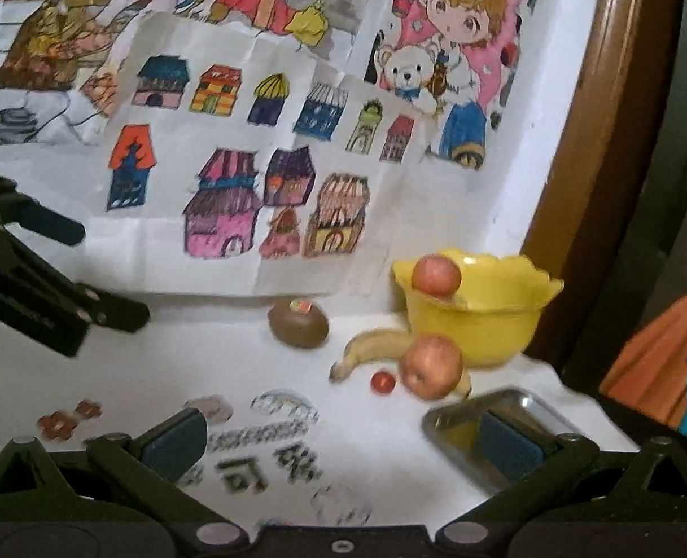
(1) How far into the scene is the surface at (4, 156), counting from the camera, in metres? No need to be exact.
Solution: 0.26 metres
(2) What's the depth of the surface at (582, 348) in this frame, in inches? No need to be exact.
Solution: 30 inches
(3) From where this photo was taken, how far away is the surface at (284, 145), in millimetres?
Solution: 405 millimetres
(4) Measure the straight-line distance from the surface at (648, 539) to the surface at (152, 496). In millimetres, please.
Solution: 82 millimetres
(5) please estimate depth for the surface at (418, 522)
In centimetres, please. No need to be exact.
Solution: 27 centimetres
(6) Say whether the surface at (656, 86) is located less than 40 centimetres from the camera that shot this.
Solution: no
